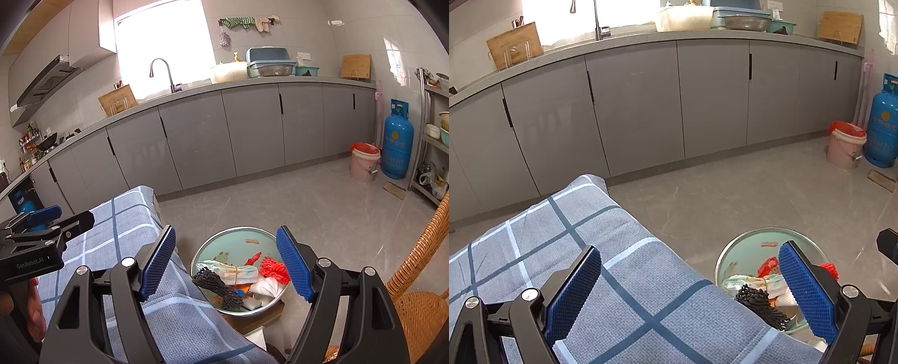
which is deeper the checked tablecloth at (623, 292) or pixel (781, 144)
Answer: Pixel (781, 144)
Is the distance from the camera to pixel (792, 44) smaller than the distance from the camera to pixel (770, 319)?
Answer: Nope
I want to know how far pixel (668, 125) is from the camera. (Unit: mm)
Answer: Around 1175 mm
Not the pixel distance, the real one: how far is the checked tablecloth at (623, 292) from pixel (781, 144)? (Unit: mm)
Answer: Around 1545 mm
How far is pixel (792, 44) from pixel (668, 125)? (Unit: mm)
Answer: Around 903 mm
